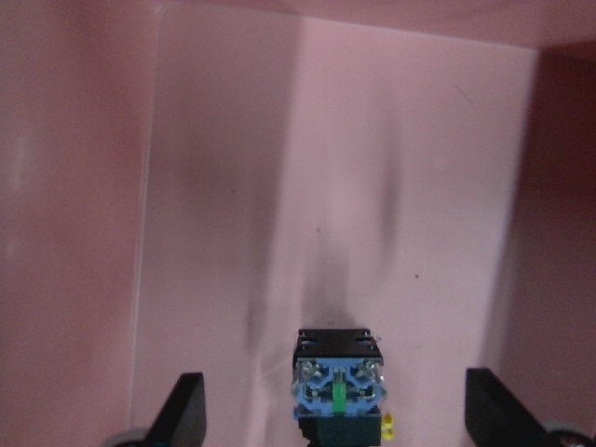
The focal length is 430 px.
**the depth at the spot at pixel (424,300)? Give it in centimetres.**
19

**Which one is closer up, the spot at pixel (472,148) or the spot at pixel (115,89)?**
spot at pixel (115,89)

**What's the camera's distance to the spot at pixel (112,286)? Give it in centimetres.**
17

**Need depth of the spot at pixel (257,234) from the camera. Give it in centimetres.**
19

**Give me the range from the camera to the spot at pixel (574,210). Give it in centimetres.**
19

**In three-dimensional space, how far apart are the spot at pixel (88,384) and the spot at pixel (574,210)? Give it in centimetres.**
21

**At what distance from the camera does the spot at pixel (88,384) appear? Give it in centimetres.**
16

